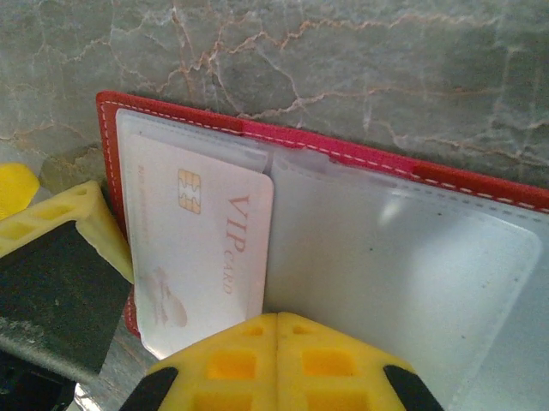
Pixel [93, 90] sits 120 millimeters from the camera.
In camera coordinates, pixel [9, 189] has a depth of 153 millimeters.
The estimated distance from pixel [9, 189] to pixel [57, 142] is 36 millimeters.
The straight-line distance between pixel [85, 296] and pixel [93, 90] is 72 millimeters.
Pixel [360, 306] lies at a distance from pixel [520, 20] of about 66 millimeters.
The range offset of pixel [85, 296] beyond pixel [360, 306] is 24 millimeters.
